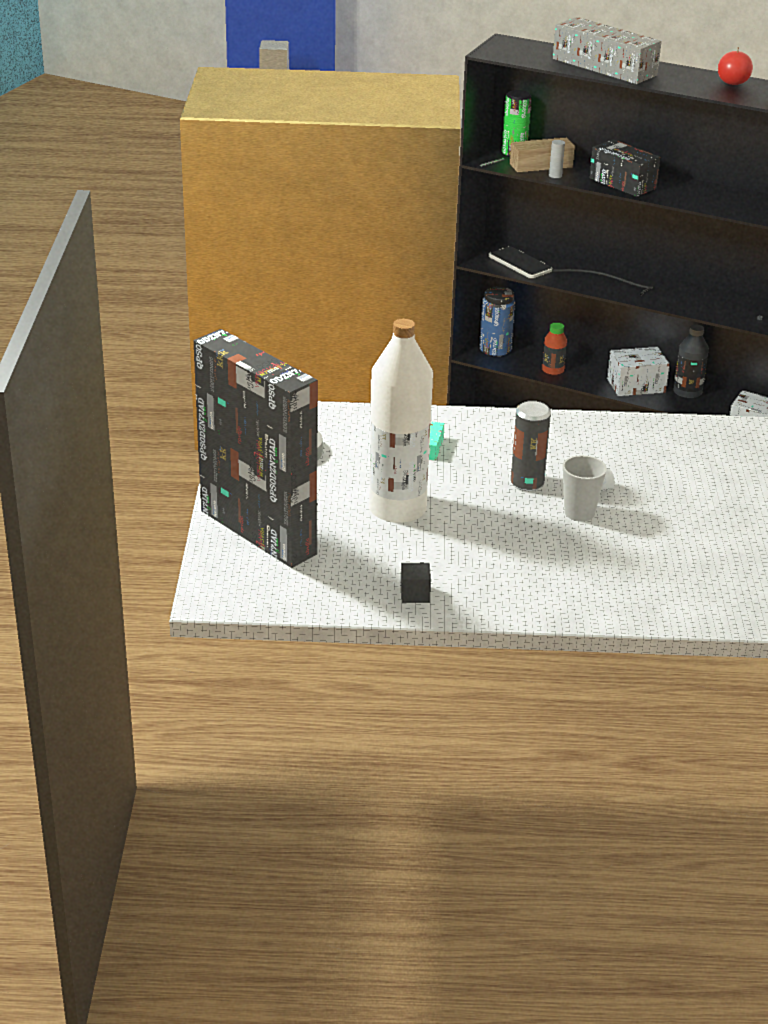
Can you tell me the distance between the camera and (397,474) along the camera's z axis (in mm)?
2463

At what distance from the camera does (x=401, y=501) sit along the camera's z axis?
2.49 m

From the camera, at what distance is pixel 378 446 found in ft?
8.04

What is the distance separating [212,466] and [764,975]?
137.9cm

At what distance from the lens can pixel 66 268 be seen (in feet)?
8.05

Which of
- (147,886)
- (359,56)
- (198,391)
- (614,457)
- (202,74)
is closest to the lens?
(198,391)

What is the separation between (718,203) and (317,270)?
1062mm

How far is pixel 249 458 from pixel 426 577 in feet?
0.99

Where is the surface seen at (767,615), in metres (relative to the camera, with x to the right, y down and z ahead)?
(0.536, 0.145, 2.342)

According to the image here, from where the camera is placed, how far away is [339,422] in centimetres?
274.8

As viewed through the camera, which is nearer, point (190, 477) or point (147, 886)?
point (147, 886)

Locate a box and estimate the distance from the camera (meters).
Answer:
(257, 446), 2.348 meters

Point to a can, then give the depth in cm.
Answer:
(530, 445), 254.0 cm

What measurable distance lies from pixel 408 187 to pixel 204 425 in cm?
167.6

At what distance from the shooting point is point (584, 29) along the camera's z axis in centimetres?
336.7

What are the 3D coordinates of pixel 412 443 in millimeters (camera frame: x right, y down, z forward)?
(41, -100, 2437)

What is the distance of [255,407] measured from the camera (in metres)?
2.31

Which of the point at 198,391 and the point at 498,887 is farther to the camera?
the point at 498,887

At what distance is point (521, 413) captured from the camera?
8.281 ft
